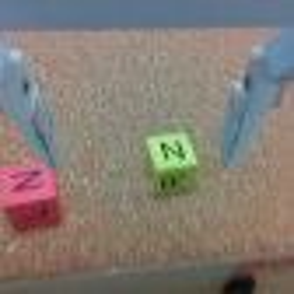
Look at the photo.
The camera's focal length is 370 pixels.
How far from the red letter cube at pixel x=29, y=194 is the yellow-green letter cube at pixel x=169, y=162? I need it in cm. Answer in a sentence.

Between the yellow-green letter cube at pixel x=169, y=162 and the red letter cube at pixel x=29, y=194, the distance is 10.5 cm.

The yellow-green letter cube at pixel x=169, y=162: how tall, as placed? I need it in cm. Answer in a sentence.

The yellow-green letter cube at pixel x=169, y=162 rises 3.5 cm from the work surface.

